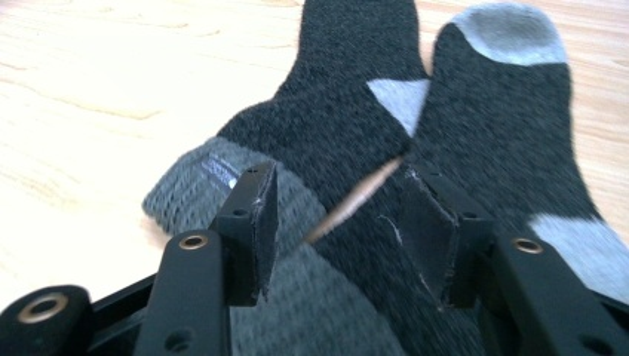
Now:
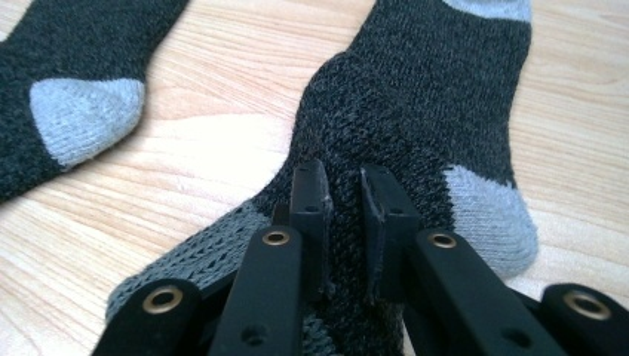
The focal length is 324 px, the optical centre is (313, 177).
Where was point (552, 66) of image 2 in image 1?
[575, 107]
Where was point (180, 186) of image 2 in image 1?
hidden
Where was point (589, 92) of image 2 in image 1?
[612, 132]
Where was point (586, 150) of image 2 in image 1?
[617, 186]
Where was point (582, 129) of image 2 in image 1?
[610, 166]
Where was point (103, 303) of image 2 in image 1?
hidden
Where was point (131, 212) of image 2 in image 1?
hidden
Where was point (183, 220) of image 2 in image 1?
hidden
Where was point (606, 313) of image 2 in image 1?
on the gripper
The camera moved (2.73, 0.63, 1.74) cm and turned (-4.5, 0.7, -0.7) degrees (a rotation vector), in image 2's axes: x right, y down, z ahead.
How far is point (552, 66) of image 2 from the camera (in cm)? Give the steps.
In image 1: (575, 107)
Lens distortion: small
Corrected for the turn = (575, 107) rotated by (4.5, -0.7, 0.7) degrees = (575, 84)
Disparity in x = 575 - 552 = 23 px
Pixels from centre = 575 - 313 = 262 px
Depth = (focal length * move right - pixels from centre * move ahead) / disparity = (324 * 2.73 - 262 * 1.74) / 23 = (884.52 - 455.88) / 23 = 428.64 / 23 = 18.6 cm
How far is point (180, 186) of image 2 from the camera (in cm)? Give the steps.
In image 1: hidden, so can't triangulate
Estimated depth ≈ 15.1 cm
